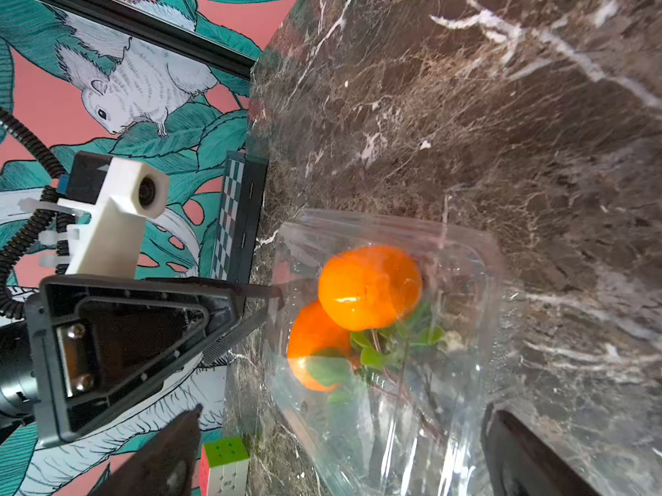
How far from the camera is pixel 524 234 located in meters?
0.151

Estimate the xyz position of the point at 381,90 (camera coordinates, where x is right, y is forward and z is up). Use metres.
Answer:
(0.042, 0.258, 0.122)

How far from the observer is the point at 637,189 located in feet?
0.382

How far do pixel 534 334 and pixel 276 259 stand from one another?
1.052 feet

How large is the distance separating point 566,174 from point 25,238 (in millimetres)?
303

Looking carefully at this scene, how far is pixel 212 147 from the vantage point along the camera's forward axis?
0.626 meters

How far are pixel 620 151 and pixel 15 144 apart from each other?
698 millimetres

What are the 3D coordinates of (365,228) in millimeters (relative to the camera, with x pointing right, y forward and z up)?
(29, 260, 15)

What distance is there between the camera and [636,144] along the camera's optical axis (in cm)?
11.7

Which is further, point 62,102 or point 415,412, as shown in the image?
point 62,102

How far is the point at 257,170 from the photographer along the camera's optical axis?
1.569 ft

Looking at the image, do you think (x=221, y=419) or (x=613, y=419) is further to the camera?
(x=221, y=419)

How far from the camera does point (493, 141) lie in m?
0.169

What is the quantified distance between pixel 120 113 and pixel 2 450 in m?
0.518

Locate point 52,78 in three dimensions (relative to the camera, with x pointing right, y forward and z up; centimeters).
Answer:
(-43.7, 50.2, 25.0)

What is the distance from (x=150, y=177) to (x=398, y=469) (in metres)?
0.247

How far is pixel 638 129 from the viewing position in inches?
4.62

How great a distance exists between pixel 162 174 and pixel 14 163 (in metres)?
0.447

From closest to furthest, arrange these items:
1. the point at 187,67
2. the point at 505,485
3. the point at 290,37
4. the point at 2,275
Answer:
1. the point at 505,485
2. the point at 2,275
3. the point at 290,37
4. the point at 187,67

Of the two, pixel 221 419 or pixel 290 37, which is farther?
pixel 221 419

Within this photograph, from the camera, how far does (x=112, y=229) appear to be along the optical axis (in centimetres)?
19.9

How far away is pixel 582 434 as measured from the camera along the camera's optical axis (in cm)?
12.5

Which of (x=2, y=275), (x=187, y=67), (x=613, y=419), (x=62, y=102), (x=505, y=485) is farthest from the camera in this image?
(x=187, y=67)
